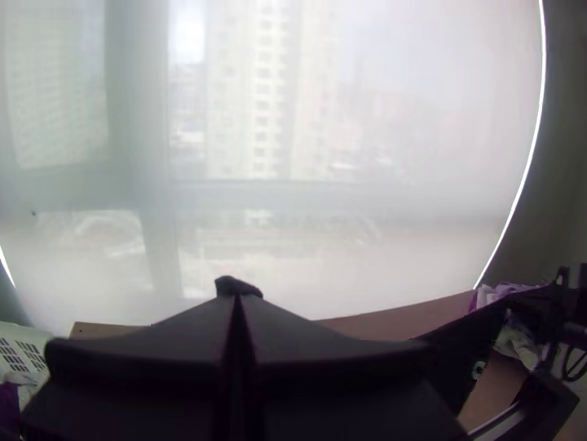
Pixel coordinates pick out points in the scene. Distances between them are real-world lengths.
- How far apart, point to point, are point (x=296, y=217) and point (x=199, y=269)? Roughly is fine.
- 29 cm
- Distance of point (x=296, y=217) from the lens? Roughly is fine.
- 72 cm
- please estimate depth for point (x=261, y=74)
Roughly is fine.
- 54 cm
